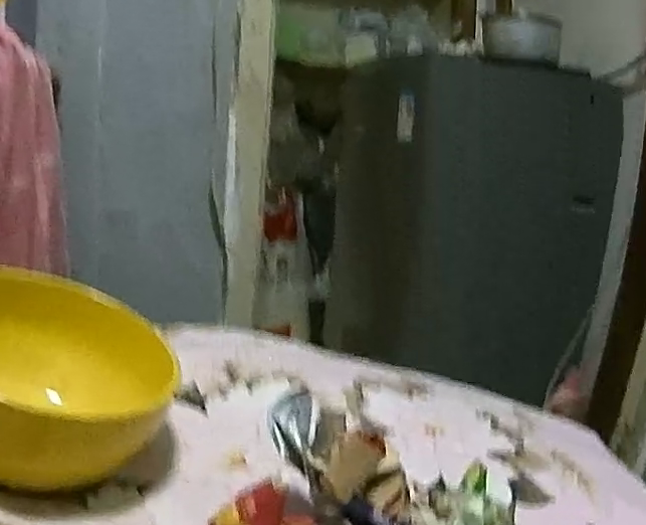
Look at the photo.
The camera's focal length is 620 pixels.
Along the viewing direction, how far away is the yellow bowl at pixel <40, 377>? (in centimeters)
Its depth is about 32.0cm.
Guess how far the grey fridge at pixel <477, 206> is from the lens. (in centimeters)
Somewhere near 119.0cm.
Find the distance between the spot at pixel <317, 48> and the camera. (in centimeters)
194.3cm or so.
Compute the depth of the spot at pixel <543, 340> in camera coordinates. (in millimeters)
Depth: 1298mm.
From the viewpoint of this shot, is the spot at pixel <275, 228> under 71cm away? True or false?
false
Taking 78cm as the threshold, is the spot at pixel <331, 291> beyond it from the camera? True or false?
true
